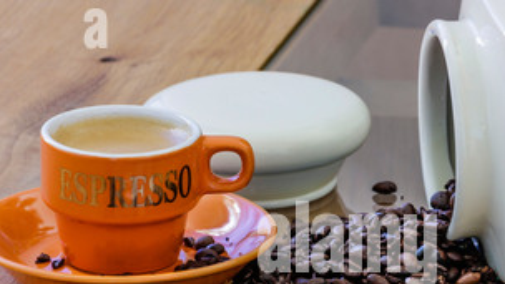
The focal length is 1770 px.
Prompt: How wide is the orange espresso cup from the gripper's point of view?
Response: 0.07 m.

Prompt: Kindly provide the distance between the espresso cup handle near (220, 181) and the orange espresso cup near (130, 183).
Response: 0.05 m.

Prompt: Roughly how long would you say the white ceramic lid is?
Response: 0.09 m.

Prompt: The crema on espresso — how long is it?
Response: 0.06 m.

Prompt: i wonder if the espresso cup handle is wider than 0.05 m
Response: No.

